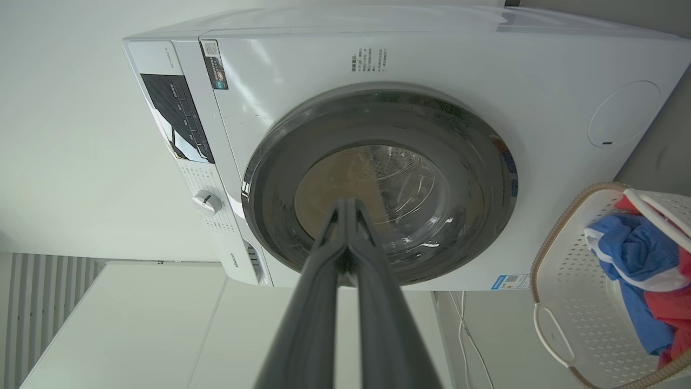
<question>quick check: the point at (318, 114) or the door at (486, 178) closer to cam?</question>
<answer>That would be the point at (318, 114).</answer>
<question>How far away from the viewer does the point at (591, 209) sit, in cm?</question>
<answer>I'd say 42.9 cm.</answer>
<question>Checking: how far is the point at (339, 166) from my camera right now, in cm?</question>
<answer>It's roughly 49.3 cm from the lens.</answer>
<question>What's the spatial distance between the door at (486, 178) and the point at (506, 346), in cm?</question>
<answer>It comes to 77.7 cm.</answer>
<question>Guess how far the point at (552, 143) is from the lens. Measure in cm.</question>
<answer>Roughly 43.0 cm.</answer>
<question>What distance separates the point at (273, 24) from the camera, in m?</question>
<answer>It's 0.395 m away.</answer>
